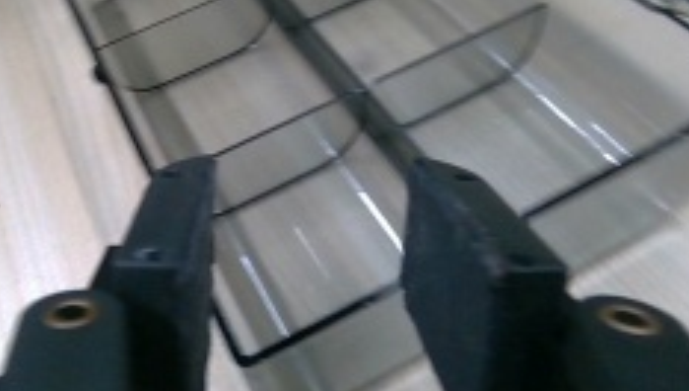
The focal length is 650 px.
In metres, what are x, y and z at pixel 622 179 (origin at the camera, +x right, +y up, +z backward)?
(0.057, 0.004, -0.145)

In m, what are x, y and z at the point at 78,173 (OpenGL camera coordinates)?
(-0.084, 0.007, -0.193)

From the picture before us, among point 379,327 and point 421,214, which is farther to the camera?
point 379,327

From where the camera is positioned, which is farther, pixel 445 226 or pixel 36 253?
pixel 36 253

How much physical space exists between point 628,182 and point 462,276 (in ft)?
0.28

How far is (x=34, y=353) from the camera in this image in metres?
0.06

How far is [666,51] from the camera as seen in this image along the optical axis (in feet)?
0.70

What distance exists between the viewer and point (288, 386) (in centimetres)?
13.7

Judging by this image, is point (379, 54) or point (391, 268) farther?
point (379, 54)

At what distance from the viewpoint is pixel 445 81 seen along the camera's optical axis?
0.21 metres

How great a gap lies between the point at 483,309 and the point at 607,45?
16.8 cm

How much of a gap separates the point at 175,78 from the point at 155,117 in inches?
0.70

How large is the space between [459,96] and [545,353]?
0.465 feet

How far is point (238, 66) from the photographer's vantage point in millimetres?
218

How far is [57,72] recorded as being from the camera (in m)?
0.22

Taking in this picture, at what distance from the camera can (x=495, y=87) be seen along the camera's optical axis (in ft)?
0.68

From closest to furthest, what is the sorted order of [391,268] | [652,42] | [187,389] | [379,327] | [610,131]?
[187,389] → [379,327] → [391,268] → [610,131] → [652,42]

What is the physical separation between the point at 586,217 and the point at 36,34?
0.661 ft

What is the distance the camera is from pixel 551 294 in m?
0.07

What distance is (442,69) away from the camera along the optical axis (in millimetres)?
212

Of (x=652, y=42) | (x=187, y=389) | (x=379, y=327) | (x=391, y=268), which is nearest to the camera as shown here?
(x=187, y=389)

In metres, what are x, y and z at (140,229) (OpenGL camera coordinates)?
(-0.025, -0.004, -0.076)

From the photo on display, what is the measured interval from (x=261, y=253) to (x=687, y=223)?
0.11 metres
